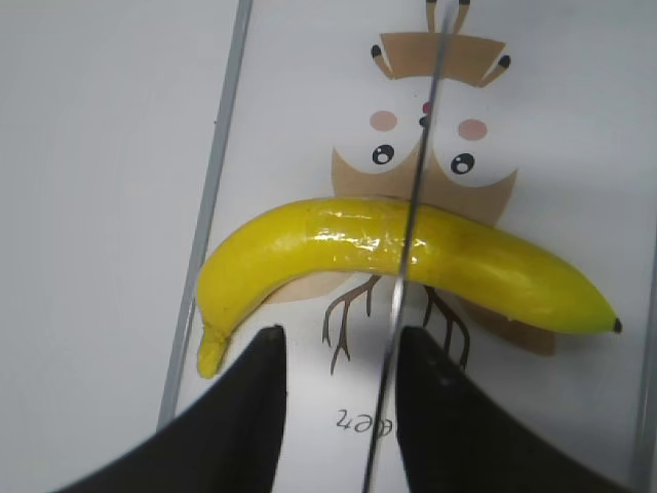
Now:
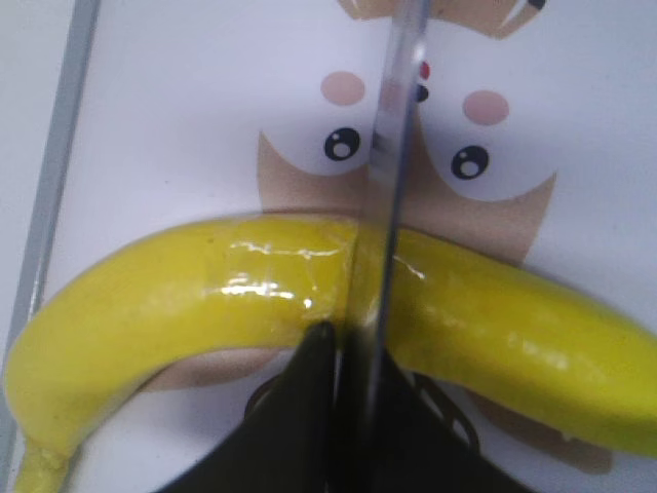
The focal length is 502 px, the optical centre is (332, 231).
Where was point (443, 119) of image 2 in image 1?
[445, 137]
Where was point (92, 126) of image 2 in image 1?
[236, 148]
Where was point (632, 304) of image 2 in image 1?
[567, 250]
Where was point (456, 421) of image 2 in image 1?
[454, 322]
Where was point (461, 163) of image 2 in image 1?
[457, 164]
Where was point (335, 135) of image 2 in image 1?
[378, 149]
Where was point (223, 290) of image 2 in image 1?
[315, 237]
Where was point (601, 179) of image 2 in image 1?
[546, 172]
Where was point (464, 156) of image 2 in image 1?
[459, 160]
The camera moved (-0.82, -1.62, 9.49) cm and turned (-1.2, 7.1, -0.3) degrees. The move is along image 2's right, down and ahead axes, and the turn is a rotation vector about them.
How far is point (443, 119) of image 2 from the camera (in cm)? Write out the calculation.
Same point in image 1: (445, 137)
Lens distortion: small
With the camera's turn undone = (445, 137) rotated by (1.2, -7.1, 0.3) degrees = (382, 128)
Shift in x = 382 - 443 = -61 px
Pixels from centre = 382 - 332 = 50 px
Depth = (focal length * move right - pixels from centre * move ahead) / shift = (502 * (-0.82) - 50 * 9.49) / (-61) = (-411.64 - 474.5) / (-61) = -886.14 / (-61) = 14.5 cm
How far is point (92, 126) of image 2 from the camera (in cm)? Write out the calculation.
Same point in image 1: (236, 148)
Lens distortion: small
With the camera's turn undone = (236, 148) rotated by (1.2, -7.1, 0.3) degrees = (170, 134)
Shift in x = 170 - 92 = 78 px
Pixels from centre = 170 - 332 = -162 px
Depth = (focal length * move right - pixels from centre * move ahead) / shift = (502 * (-0.82) - (-162) * 9.49) / 78 = (-411.64 - (-1537.38)) / 78 = 1125.74 / 78 = 14.4 cm
